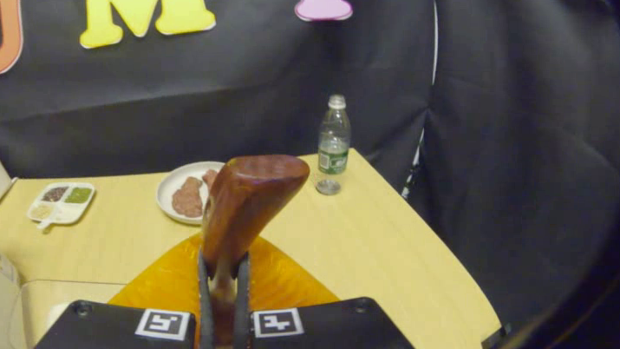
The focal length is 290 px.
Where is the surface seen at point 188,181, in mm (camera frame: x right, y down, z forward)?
(-278, 23, 603)

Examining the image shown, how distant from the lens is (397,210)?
1.869ft

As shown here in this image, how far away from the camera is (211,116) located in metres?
0.709

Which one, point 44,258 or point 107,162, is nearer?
point 44,258

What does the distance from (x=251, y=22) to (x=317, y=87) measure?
29.0 centimetres

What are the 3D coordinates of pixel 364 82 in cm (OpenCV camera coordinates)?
(19.2, -31.9, 85.1)

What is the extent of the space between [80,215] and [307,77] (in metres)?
0.724

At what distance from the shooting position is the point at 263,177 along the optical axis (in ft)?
0.283

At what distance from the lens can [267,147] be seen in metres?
0.833

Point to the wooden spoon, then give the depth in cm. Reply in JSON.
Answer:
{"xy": [244, 211], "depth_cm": 9.1}

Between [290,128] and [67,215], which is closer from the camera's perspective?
[67,215]

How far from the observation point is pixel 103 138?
0.607 meters

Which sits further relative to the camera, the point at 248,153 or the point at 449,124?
the point at 449,124

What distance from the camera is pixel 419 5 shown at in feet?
2.576

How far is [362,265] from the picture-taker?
1.489 ft

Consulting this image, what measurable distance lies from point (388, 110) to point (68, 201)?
1.017 metres

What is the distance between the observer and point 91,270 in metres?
0.355

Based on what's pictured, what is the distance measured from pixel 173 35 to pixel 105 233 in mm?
570
